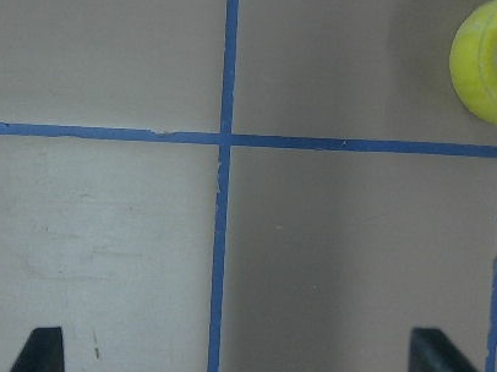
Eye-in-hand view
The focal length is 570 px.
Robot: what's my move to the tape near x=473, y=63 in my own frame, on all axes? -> 20.7 cm to the right / 8.3 cm up / 29.5 cm forward
